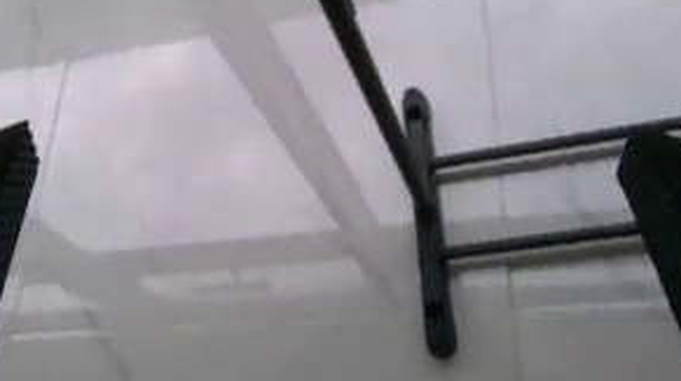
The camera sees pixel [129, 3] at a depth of 113 cm.
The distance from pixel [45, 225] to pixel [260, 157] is 31 cm.
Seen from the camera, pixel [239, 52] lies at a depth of 106 cm.
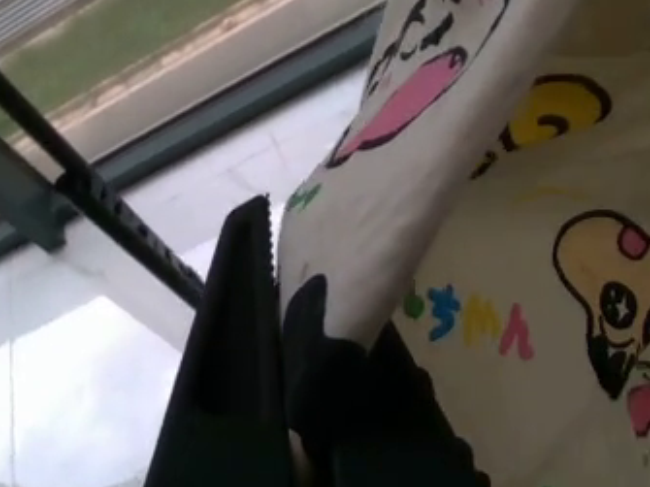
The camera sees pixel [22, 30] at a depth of 105 cm.
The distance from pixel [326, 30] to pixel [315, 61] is 8 cm.
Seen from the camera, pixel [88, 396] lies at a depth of 104 cm.
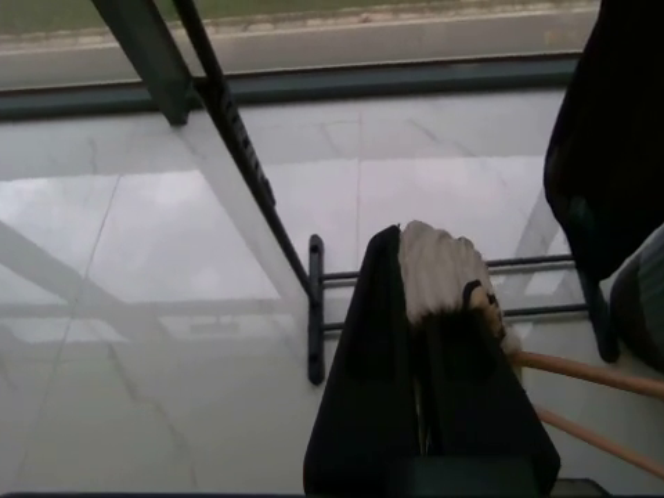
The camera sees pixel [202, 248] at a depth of 108 cm.
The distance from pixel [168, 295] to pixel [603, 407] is 95 cm.
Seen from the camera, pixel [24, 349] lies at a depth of 100 cm.
